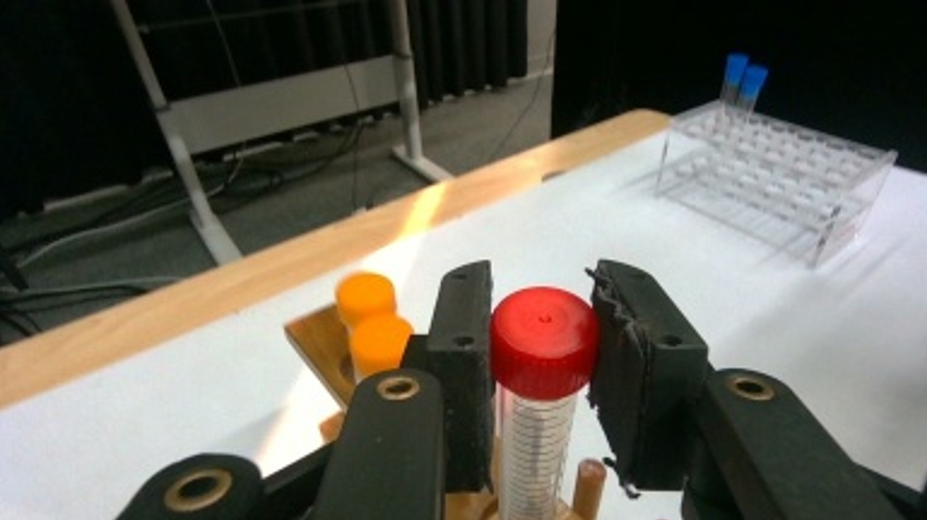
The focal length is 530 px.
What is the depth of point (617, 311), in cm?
8.6
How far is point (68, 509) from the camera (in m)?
0.26
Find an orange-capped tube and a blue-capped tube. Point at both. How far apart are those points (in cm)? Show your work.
Orange-capped tube: pixel (379, 343), depth ≈ 16.6 cm
Blue-capped tube: pixel (754, 78), depth ≈ 42.2 cm
Difference in the image plane ≈ 31.2 cm
Depth difference = 42.2 − 16.6 = 25.6 cm
Distance = √(difference in the image plane² + depth difference²) = √(31.2² + 25.6²) = 40.4 cm
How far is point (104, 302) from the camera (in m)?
1.38
